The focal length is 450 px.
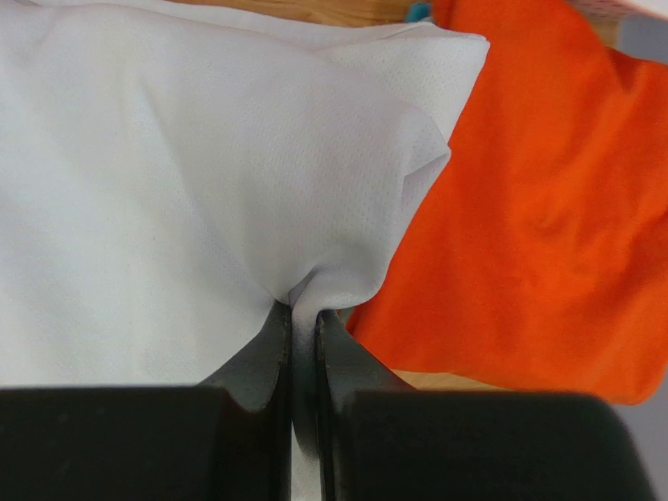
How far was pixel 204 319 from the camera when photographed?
0.629ft

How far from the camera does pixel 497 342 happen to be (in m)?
0.258

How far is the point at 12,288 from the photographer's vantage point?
0.184 m

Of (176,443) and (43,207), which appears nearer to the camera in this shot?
(176,443)

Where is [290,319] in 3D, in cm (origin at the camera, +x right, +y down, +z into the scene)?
(-1.2, 1.8, 11.8)

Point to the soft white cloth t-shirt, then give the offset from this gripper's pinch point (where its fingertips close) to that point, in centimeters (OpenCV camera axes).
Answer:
(110, 167), offset (-8.3, -5.1, 3.0)

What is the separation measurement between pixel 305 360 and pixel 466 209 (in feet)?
0.545

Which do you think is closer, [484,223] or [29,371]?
[29,371]

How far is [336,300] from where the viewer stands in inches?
4.81

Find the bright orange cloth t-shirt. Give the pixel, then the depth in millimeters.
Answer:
(560, 209), 255 millimeters

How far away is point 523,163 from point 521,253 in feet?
0.158

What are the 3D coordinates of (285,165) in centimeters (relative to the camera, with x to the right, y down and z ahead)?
(-1.4, -2.4, 12.9)

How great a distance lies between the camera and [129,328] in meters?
0.196

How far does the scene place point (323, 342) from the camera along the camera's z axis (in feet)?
0.331

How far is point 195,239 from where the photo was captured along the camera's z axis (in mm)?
181

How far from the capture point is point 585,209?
0.265 m

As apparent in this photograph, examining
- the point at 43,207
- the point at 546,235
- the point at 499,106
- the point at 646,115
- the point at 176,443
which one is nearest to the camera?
the point at 176,443

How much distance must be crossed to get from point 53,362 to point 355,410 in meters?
0.206

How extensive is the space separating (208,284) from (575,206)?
0.208m
